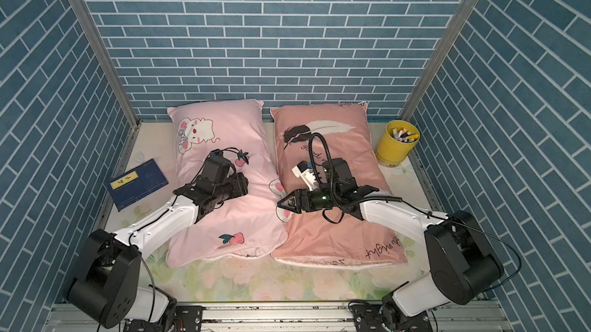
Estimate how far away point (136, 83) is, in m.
1.115
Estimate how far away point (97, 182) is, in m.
0.992
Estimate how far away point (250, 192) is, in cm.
86.5
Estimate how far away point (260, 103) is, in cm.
119.7
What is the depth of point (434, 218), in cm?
50.7
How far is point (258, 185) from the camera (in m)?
0.891
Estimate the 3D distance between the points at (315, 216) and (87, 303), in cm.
63.9
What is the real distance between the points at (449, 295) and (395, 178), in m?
0.642
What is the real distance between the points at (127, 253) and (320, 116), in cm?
91.3
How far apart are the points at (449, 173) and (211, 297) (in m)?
0.880
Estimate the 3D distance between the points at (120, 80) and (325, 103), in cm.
83.1
